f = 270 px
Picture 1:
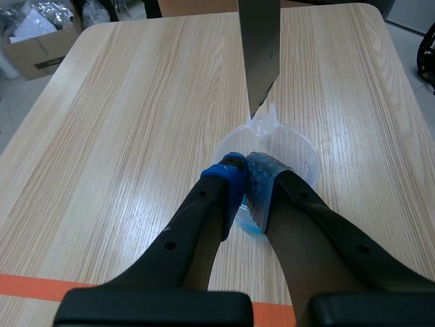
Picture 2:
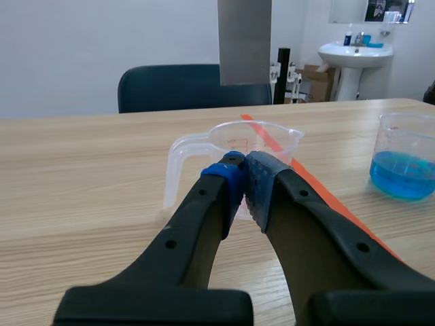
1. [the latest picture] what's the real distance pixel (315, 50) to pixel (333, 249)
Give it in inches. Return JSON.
{"result_in": 97}
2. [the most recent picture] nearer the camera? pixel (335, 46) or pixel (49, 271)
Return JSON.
{"result": "pixel (49, 271)"}
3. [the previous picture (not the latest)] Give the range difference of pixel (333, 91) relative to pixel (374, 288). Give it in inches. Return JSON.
{"result_in": 13}
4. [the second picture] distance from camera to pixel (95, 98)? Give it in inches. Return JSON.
{"result_in": 52}
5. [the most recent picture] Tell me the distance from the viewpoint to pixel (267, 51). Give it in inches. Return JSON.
{"result_in": 10}
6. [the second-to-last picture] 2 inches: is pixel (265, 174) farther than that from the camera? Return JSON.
{"result": true}
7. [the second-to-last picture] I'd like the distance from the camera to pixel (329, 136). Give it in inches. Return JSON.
{"result_in": 14}
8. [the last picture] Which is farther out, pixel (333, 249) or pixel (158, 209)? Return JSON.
{"result": "pixel (158, 209)"}
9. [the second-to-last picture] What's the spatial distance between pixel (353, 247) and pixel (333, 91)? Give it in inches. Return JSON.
{"result_in": 15}
